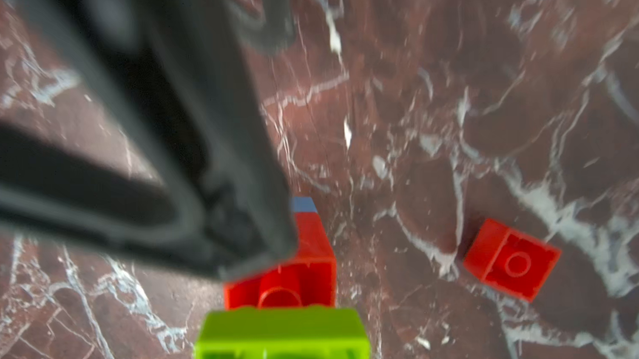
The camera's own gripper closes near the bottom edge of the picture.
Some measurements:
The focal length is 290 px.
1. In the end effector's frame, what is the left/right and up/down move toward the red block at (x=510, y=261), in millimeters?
right by 128, down by 24
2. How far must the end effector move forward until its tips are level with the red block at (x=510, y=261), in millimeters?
63
